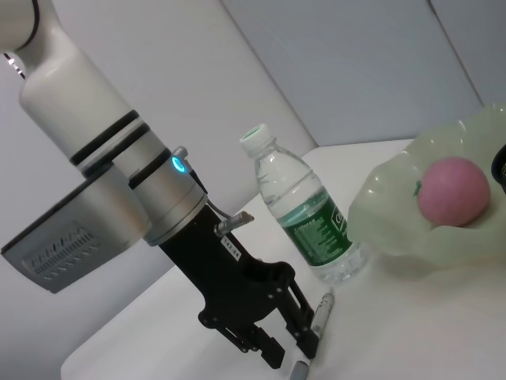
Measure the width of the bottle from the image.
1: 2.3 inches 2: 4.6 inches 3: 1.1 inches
1
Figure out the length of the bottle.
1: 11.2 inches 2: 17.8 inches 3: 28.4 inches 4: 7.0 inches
4
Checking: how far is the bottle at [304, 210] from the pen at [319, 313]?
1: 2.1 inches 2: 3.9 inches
2
